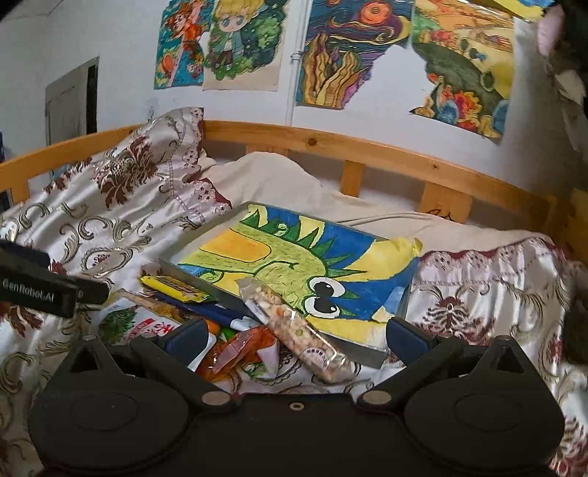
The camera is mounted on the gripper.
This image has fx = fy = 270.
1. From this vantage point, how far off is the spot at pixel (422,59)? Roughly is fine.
46 centimetres
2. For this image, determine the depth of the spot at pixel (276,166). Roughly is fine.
59 centimetres
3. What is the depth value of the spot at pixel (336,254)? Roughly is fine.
47 centimetres
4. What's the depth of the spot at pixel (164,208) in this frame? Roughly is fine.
48 centimetres
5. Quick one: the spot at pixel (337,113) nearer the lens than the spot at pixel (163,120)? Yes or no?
No
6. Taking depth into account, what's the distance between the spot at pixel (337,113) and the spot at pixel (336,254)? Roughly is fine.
36 centimetres
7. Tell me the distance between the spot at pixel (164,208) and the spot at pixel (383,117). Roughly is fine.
52 centimetres
